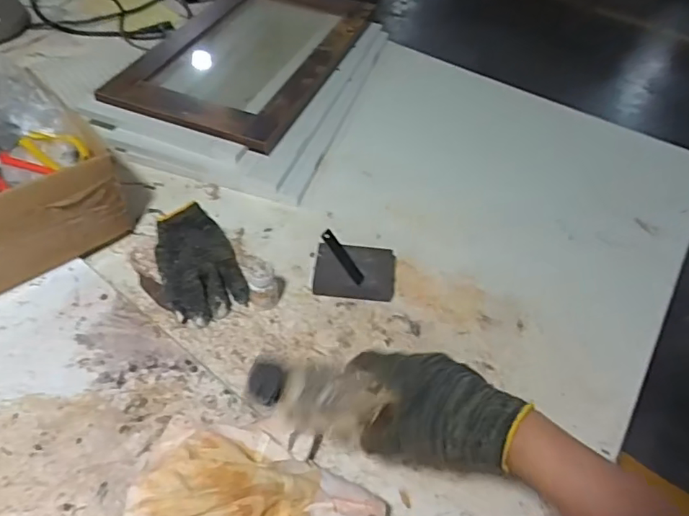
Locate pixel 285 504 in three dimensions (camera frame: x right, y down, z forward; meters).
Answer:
(-0.051, 0.214, 0.452)

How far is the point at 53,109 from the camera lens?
644 mm

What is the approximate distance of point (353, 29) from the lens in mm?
1017

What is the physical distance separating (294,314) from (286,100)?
1.240 feet

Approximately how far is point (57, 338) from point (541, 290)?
0.59 metres

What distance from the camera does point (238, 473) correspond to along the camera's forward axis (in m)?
0.45

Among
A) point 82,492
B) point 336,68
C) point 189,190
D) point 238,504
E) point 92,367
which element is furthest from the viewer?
point 336,68

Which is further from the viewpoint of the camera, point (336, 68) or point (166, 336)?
point (336, 68)

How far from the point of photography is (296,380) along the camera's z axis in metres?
0.41

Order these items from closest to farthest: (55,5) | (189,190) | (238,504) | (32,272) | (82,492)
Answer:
1. (238,504)
2. (82,492)
3. (32,272)
4. (189,190)
5. (55,5)

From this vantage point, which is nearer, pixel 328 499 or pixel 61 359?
pixel 328 499

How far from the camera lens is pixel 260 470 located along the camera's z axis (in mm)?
446

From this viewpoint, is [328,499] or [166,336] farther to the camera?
[166,336]

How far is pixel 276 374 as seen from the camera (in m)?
0.40

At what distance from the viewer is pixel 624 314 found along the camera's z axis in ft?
2.16

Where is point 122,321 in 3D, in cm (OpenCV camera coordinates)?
(-25.2, 7.2, 59.1)

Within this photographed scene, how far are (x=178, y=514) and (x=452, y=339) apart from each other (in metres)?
0.35

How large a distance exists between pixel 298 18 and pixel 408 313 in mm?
700

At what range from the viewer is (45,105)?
0.64 metres

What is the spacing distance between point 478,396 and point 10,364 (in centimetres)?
47.7

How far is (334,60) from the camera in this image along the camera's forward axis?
37.12 inches

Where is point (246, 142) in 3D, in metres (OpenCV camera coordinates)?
(-0.146, -0.173, 0.782)

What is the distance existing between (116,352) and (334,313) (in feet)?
0.81
